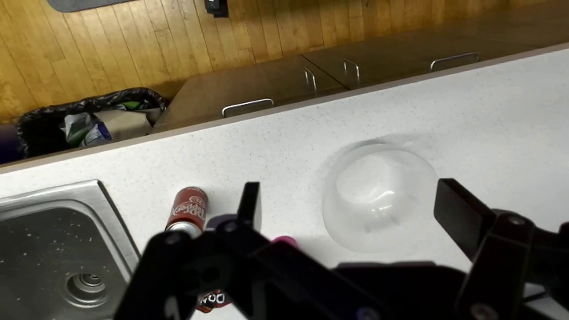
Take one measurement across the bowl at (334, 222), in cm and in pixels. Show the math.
True span ~ 20.9 cm
Edges: (366, 252), (387, 144)
Apparent span = sqrt((387 - 366)**2 + (252 - 144)**2) = 110 px
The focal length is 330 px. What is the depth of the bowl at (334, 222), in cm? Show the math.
Depth = focal length * true span / apparent span = 330 * 20.9 / 110 = 62.7 cm
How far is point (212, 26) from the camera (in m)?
1.206
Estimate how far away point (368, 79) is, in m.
0.697
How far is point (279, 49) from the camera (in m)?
1.271
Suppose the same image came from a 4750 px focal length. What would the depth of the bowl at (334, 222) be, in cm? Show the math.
Depth = focal length * true span / apparent span = 4750 * 20.9 / 110 = 902.5 cm
